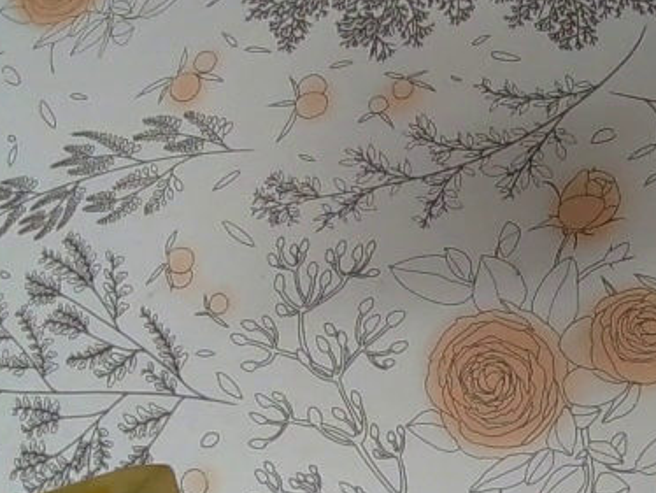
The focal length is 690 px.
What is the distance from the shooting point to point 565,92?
19.4cm

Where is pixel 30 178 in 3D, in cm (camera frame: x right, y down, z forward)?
(-10.5, -2.4, 25.6)

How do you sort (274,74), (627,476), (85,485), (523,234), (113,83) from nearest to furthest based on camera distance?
(85,485)
(627,476)
(523,234)
(274,74)
(113,83)

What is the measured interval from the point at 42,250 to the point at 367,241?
117 millimetres

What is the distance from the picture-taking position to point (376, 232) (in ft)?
0.68

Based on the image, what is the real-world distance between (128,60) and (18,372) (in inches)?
4.46

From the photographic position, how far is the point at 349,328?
206mm

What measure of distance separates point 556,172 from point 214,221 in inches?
4.29

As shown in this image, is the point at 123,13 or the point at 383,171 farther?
the point at 123,13

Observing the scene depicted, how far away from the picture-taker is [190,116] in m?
0.24

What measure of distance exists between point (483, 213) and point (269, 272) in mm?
69

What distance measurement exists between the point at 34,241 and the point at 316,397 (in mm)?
118

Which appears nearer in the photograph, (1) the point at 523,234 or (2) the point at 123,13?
(1) the point at 523,234

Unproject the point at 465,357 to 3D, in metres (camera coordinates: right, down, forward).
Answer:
(0.039, 0.031, 0.192)

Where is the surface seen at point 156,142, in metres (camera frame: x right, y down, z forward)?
(-0.057, -0.035, 0.241)

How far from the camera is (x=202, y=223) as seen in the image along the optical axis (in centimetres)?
22.9

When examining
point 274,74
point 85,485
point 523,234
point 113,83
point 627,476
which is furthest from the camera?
point 113,83

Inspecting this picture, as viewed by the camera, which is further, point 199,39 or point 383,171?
point 199,39

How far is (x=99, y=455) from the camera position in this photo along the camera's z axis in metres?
0.23

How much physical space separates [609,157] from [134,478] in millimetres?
153

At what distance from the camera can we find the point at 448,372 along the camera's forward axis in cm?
19.3

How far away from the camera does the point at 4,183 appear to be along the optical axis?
0.26m

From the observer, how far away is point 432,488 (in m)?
0.19
